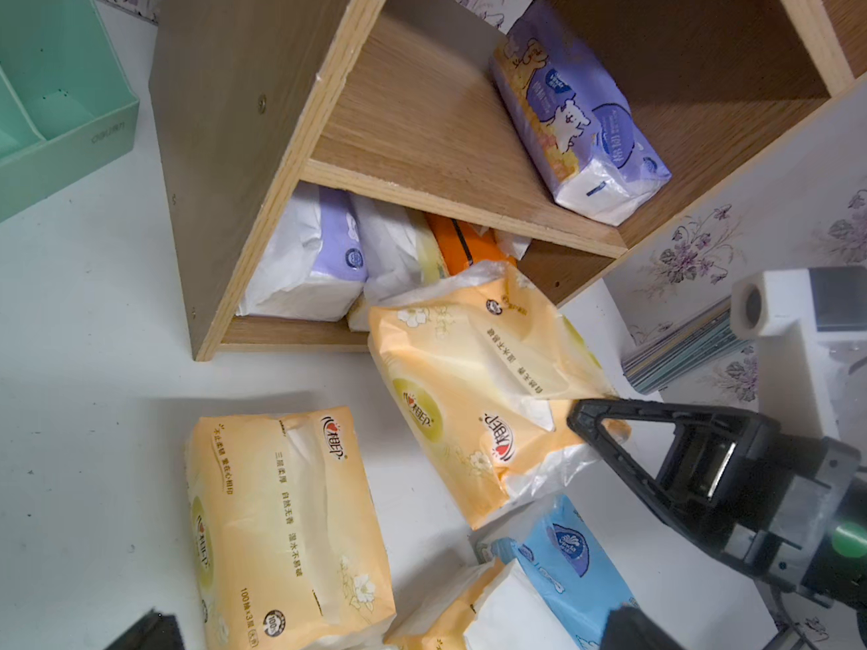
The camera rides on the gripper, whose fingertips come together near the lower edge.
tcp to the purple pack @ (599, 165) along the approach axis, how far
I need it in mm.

271

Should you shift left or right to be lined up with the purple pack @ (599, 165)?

right

